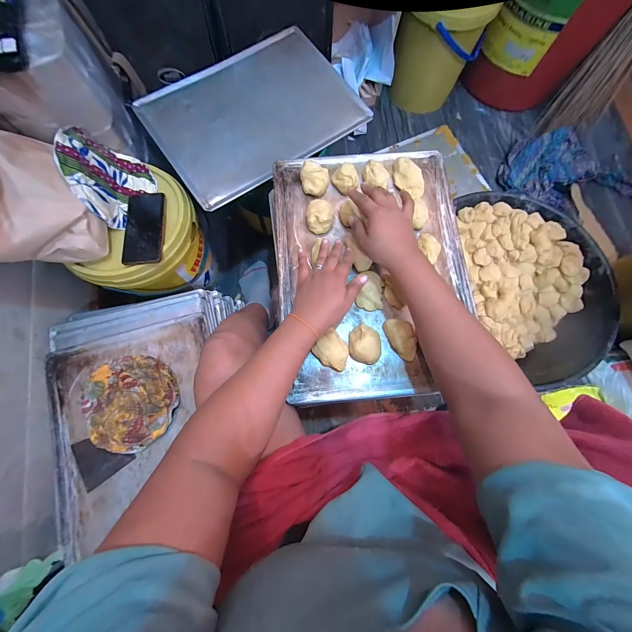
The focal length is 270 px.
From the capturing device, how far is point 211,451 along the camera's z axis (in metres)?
0.287

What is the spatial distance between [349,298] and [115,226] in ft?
1.696

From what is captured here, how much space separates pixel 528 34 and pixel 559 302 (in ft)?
2.756

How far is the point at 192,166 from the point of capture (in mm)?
555

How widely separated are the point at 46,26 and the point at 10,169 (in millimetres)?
245

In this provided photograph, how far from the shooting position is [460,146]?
1.018 metres

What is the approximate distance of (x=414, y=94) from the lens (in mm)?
993

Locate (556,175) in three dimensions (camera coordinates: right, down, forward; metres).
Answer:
(0.853, -0.499, 0.954)

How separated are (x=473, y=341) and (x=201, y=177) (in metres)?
0.586

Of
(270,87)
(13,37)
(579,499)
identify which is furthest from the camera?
(270,87)

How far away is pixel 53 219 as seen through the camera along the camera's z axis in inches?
18.24

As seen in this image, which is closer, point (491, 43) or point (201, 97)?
point (201, 97)

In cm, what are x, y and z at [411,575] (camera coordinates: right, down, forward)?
(7.8, 21.1, 21.9)

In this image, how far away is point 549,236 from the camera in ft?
2.530

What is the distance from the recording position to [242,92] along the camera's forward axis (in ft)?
2.104

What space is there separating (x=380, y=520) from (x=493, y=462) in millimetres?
153

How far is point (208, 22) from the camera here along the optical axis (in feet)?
2.126

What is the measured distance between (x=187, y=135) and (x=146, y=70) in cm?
36.7

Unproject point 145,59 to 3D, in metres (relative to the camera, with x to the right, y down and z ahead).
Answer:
(-0.442, -0.665, 0.695)

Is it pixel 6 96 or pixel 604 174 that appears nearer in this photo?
pixel 6 96

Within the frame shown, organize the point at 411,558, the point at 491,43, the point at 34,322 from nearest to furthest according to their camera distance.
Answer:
the point at 411,558 → the point at 34,322 → the point at 491,43

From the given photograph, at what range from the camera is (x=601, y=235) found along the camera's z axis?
3.100 feet
